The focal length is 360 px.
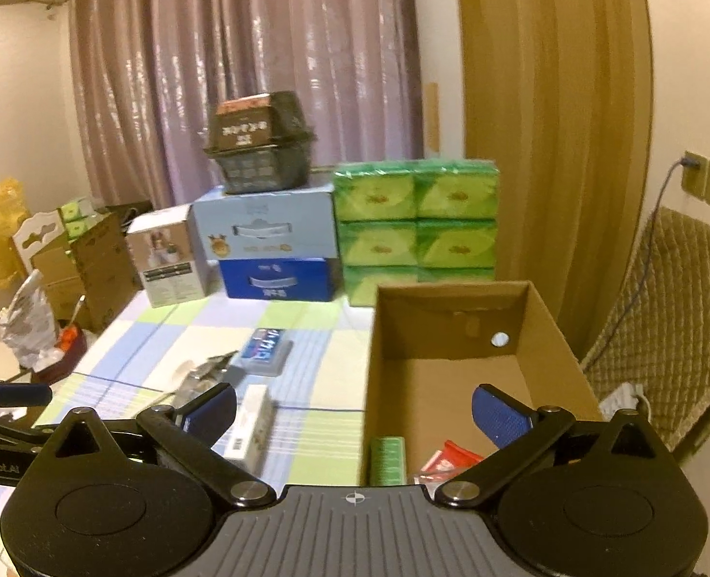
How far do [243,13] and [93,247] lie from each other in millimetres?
1176

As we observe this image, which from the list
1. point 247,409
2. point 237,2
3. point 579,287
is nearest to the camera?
point 247,409

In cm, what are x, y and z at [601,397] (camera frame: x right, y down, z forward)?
(63.4, 27.5, 74.0)

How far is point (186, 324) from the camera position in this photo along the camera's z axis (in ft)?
2.133

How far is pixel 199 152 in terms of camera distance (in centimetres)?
152.7

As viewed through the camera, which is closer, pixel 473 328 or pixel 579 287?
pixel 473 328

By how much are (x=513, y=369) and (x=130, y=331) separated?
70.9 cm

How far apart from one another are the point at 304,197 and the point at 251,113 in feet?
0.564

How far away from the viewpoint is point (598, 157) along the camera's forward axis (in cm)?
65.8

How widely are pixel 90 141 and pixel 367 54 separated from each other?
1544mm

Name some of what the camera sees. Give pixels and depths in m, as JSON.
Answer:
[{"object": "cardboard box", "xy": [457, 295], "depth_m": 0.461}]

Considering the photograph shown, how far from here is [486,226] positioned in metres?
0.540

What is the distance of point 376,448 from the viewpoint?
0.304m

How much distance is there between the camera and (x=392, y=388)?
47.6 centimetres

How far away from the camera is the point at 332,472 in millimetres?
373

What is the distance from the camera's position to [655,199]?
63.2 centimetres

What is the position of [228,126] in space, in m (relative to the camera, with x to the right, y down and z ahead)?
(-0.213, -0.275, 0.543)

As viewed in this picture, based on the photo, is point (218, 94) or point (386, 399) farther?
point (218, 94)
